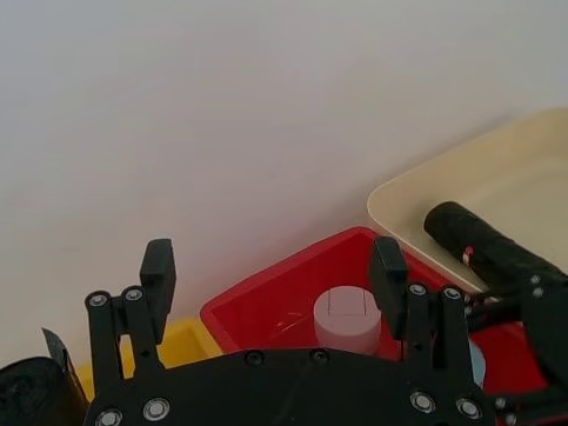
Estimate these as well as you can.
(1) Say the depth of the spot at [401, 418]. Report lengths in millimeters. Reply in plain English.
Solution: It's roughly 97 millimetres from the lens.
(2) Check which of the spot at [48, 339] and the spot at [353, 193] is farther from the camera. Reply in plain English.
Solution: My answer is the spot at [353, 193].
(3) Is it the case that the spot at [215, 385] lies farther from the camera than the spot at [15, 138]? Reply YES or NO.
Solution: NO.
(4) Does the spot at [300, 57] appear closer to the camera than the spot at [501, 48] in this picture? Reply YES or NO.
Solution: YES.
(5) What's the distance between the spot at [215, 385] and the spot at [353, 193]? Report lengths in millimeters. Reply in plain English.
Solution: approx 434 millimetres
